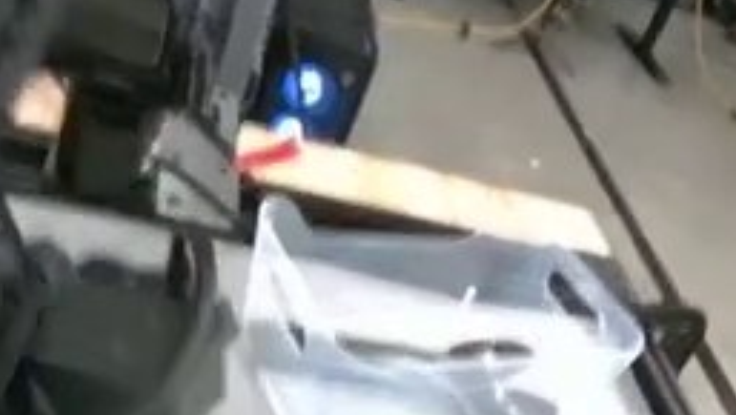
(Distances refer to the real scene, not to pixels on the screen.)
* **distance between the spot at pixel (x=413, y=27) and the spot at pixel (x=416, y=356):** 346.0 centimetres
* **the spot at pixel (x=413, y=27) distance from viewpoint:** 391.0 centimetres
* **range to the spot at pixel (x=342, y=256):** 59.8 centimetres
* **direct distance the spot at pixel (x=161, y=216)–the spot at pixel (x=554, y=344):** 25.6 centimetres
* **3D dist the spot at pixel (x=611, y=218) to the spot at pixel (x=657, y=273):** 28.2 centimetres
* **nearer to lens (the spot at pixel (x=611, y=218) / the spot at pixel (x=554, y=344)):** The spot at pixel (x=554, y=344)
* **the spot at pixel (x=161, y=216) camera depth:** 58.2 centimetres
